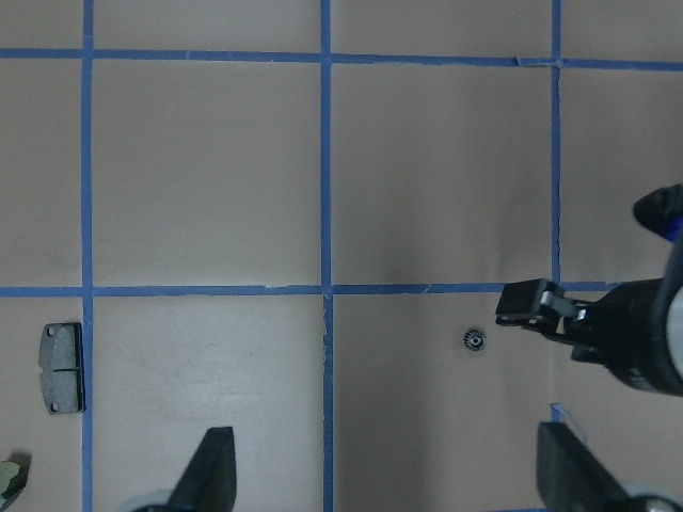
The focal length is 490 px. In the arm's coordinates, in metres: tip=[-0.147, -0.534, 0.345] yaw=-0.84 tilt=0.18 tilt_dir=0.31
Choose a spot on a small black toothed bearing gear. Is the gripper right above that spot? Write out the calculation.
Small black toothed bearing gear: at (475, 336)
Going straight down, the gripper lands at: (335, 332)
Gap right in the picture ≈ 0.146 m
Gap up in the picture ≈ -0.008 m
Picture right, in the arm's axes = (cos(yaw), sin(yaw)) = (cos(-0.84), sin(-0.84)) = (0.667, -0.745)
Picture up, in the arm's axes = (-sin(yaw), cos(yaw)) = (0.745, 0.667)
Move = gap right × picture right + gap up × picture up = 0.146 × (0.667, -0.745) + (-0.008) × (0.745, 0.667) = (0.091, -0.114) m
New position = tip + move = (-0.147, -0.534) + (0.091, -0.114) = (-0.056, -0.648) m
Distance to move = √(0.091² + (-0.114)²) = 0.146 m
Lined up (within 0.02 m)? 0.146 ≥ 0.02, so no
